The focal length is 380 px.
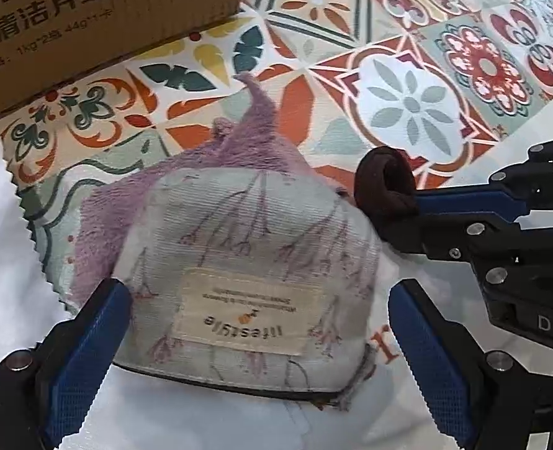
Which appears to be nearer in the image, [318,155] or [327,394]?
[327,394]

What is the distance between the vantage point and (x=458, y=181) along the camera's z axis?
19.6 cm

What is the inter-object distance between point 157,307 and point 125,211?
4.1 cm

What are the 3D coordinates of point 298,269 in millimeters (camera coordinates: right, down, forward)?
(7, 15, 126)

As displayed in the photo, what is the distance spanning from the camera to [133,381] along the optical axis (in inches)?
5.59

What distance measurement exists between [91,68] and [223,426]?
7.67 inches

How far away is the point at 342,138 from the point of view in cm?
19.3

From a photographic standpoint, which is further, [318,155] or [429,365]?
[318,155]

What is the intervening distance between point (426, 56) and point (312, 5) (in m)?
0.09

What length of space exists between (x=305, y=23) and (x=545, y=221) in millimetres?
200

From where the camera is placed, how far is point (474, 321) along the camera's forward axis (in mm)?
173

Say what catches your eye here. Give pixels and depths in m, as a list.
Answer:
- grey pouch (251,276): 0.124 m

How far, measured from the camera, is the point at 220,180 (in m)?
0.12

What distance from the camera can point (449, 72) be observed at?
22.3 centimetres

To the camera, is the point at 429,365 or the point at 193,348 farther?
the point at 193,348

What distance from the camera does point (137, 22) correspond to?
0.550ft

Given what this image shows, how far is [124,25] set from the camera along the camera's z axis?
0.541ft

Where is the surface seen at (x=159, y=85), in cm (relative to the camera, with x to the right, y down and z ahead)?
(-6.3, -7.4, 18.8)
